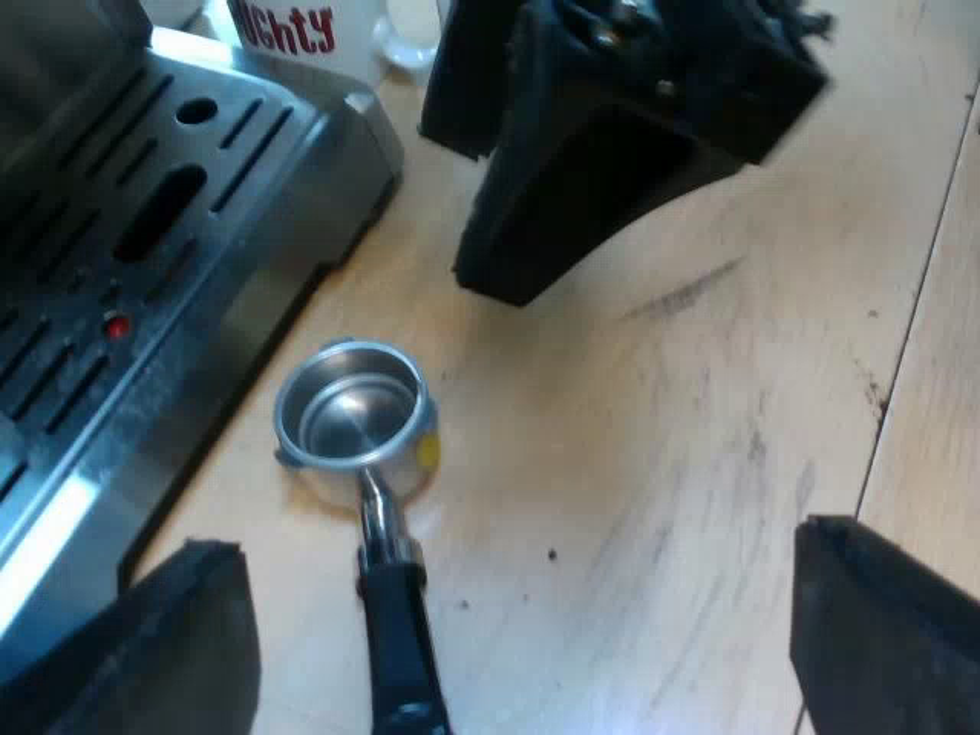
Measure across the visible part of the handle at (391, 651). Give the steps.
Actual size ≈ 2.1 cm
Edge pixels: (370, 654), (432, 647)
Size in the image = sqrt((432 - 370)^2 + (654 - 647)^2) = 62 px
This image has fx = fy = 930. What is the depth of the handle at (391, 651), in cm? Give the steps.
Depth = focal length * actual size / size in the image = 930 * 2.1 / 62 = 31.5 cm
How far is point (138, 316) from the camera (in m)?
0.358
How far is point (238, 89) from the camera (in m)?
0.423
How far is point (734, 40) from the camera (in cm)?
15.7
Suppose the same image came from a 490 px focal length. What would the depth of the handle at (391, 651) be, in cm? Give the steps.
Depth = focal length * actual size / size in the image = 490 * 2.1 / 62 = 16.6 cm
